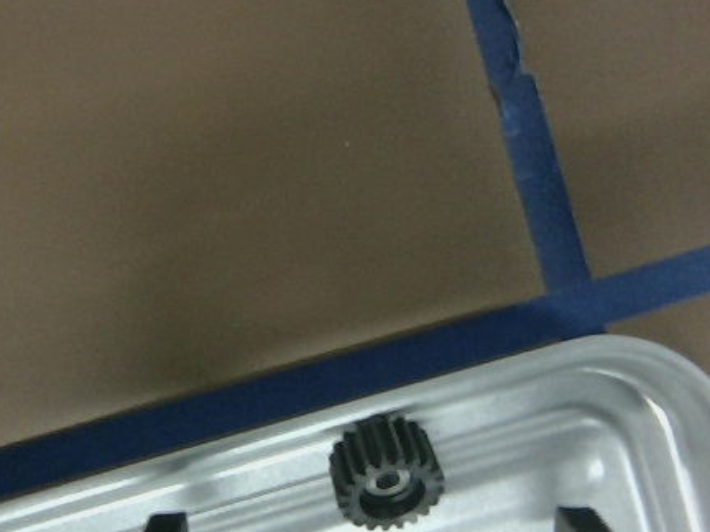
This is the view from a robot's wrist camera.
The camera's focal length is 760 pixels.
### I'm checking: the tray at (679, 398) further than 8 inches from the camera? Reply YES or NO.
NO

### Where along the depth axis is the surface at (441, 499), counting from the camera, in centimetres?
16.8 centimetres or so.

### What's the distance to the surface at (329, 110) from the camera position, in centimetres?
16.8 centimetres.

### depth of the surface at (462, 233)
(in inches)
Approximately 6.7 inches.

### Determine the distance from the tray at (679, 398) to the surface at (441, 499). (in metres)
Roughly 0.055 metres.

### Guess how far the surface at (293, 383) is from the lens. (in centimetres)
I'd say 16.8 centimetres.

